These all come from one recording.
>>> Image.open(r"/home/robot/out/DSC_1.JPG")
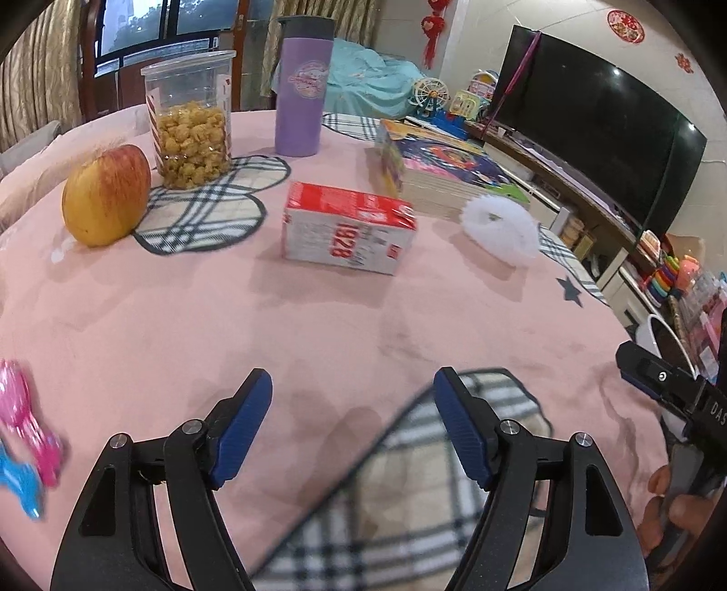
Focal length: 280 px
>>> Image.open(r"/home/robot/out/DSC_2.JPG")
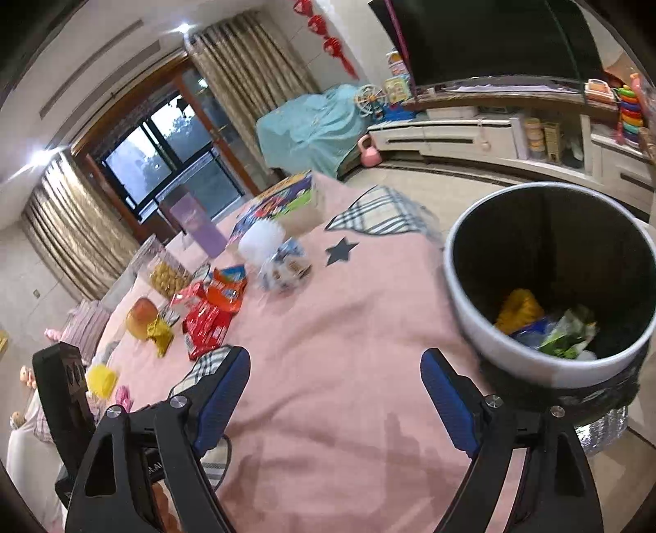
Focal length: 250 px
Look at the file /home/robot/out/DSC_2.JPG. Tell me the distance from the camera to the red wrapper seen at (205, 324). about 29.4 cm
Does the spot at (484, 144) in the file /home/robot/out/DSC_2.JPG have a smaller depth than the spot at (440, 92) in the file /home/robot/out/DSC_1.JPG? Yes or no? yes
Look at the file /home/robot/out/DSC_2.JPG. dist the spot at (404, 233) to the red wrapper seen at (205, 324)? about 27.0 cm
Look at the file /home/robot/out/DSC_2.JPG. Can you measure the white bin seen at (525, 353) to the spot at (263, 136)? about 255.9 cm
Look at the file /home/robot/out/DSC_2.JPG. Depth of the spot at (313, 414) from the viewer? about 17.4 cm
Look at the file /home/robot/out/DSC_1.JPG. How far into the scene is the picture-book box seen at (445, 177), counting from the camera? about 25.5 cm
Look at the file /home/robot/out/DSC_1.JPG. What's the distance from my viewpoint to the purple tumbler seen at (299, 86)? about 25.5 cm
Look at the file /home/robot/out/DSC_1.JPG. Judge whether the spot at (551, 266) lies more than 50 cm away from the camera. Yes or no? no
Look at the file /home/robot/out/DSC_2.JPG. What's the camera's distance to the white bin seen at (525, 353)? about 10.0 cm
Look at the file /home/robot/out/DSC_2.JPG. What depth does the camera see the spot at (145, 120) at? about 238.5 cm
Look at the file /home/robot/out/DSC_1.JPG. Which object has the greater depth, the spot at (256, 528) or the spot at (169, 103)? the spot at (169, 103)
